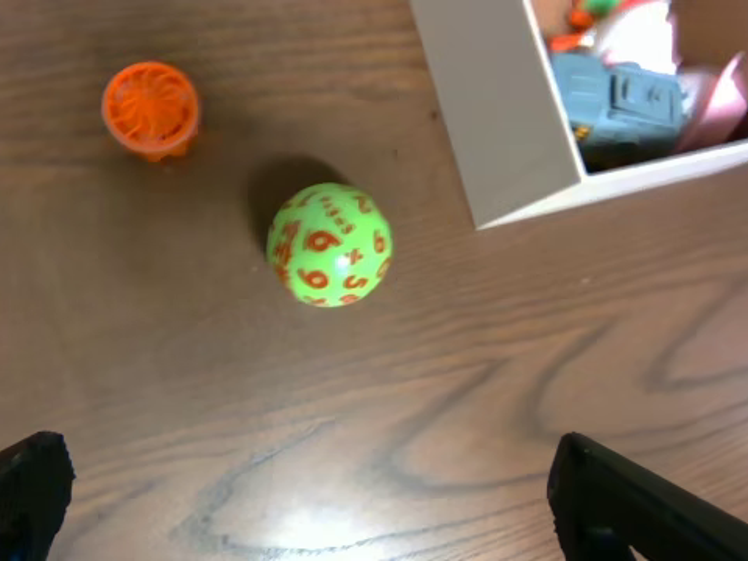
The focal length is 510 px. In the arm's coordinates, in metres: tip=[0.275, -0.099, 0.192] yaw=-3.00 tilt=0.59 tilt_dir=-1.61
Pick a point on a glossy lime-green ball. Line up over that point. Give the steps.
Glossy lime-green ball: at (331, 232)
Where the gripper would land: (258, 381)
Gap right in the picture ≈ 0.031 m
Gap up in the picture ≈ 0.075 m
Picture right, in the arm's axes = (cos(yaw), sin(yaw)) = (cos(-3.00), sin(-3.00)) = (-0.990, -0.141)
Picture up, in the arm's axes = (-sin(yaw), cos(yaw)) = (0.141, -0.990)
Move = gap right × picture right + gap up × picture up = 0.031 × (-0.990, -0.141) + 0.075 × (0.141, -0.990) = (-0.020, -0.079) m
Target = tip + move = (0.275, -0.099) + (-0.020, -0.079) = (0.255, -0.178) m
Length of the move = √((-0.020)² + (-0.079)²) = 0.081 m
Lined up to begin with (within 0.02 m)? 0.081 ≥ 0.02, so no
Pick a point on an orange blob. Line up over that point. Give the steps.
Orange blob: at (150, 103)
Where the gripper would land: (258, 381)
Gap right in the picture ≈ -0.065 m
Gap up in the picture ≈ 0.155 m
Picture right, in the arm's axes = (cos(yaw), sin(yaw)) = (cos(-3.00), sin(-3.00)) = (-0.990, -0.141)
Picture up, in the arm's axes = (-sin(yaw), cos(yaw)) = (0.141, -0.990)
Move = gap right × picture right + gap up × picture up = -0.065 × (-0.990, -0.141) + 0.155 × (0.141, -0.990) = (0.086, -0.144) m
Target = tip + move = (0.275, -0.099) + (0.086, -0.144) = (0.361, -0.243) m
Length of the move = √(0.086² + (-0.144)²) = 0.168 m
Lined up to begin with (within 0.02 m)? 0.168 ≥ 0.02, so no
